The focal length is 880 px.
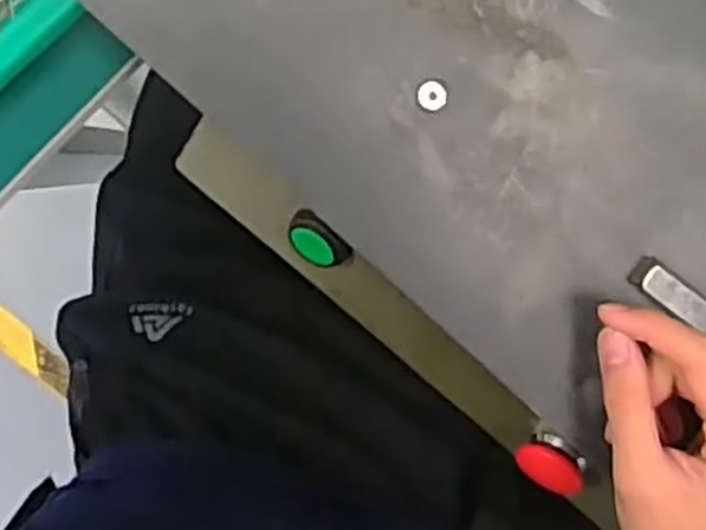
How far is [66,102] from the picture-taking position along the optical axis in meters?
0.490

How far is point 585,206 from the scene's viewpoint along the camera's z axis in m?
0.387

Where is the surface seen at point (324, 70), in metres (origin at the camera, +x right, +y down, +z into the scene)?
(-0.011, -0.085, 0.383)

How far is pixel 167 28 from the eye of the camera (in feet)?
1.238

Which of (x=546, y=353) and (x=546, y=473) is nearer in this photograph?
(x=546, y=353)

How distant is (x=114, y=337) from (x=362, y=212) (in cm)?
24.5

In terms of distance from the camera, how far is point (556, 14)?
375mm

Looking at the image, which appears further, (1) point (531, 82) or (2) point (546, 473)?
(2) point (546, 473)

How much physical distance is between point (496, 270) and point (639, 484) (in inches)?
4.37

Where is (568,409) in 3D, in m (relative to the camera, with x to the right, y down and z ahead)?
(0.100, 0.067, 0.399)

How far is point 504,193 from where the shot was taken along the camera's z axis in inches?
15.31

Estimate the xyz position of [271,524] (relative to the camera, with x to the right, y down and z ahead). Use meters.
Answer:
(-0.040, 0.137, 0.483)

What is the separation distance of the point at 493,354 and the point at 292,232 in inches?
4.71

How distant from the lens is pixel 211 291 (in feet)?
1.914

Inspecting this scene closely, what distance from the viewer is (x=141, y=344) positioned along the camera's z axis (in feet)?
1.854

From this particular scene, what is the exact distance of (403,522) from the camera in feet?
1.687

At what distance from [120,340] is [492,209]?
0.930 ft

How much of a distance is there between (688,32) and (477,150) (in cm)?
11.3

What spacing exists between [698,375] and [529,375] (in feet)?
0.286

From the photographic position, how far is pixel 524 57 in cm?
37.6
